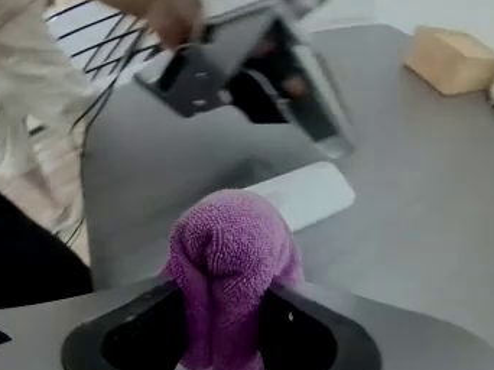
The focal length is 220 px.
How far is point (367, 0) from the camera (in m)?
0.43
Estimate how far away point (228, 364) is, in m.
0.09
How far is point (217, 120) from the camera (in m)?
0.27
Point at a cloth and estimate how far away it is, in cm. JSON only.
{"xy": [228, 279], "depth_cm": 8.7}
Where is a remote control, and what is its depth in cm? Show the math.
Position in the image: (298, 195)
Opposite edges: (292, 170), (313, 223)
Size in pixels = √((313 − 292)² + (223 − 170)²) = 57 px
Physical size ≈ 5.1 cm
Depth = focal length × physical size / size in pixels = 220 × 5.1 / 57 = 19.7 cm
